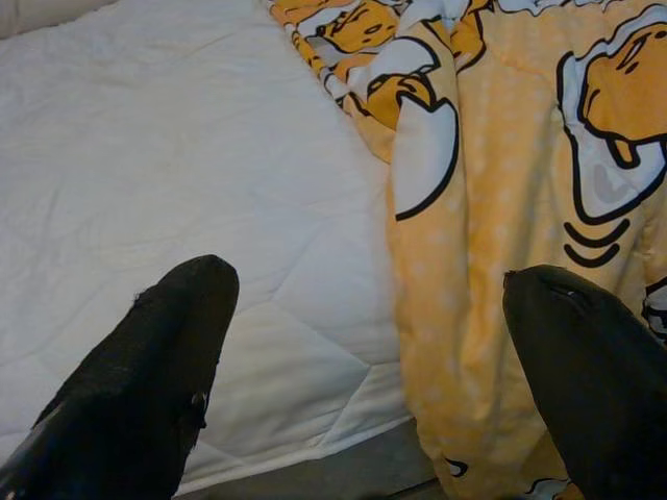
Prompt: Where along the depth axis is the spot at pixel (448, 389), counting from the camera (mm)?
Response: roughly 296 millimeters

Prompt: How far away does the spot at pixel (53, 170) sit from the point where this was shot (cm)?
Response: roughly 54.4 centimeters

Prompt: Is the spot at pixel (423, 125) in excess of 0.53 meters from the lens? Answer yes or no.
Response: no

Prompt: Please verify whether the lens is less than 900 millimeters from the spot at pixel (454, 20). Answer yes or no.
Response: yes

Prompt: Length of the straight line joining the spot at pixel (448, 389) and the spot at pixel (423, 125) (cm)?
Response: roughly 19.8 centimeters

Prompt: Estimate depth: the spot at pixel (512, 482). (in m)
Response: roughly 0.367 meters

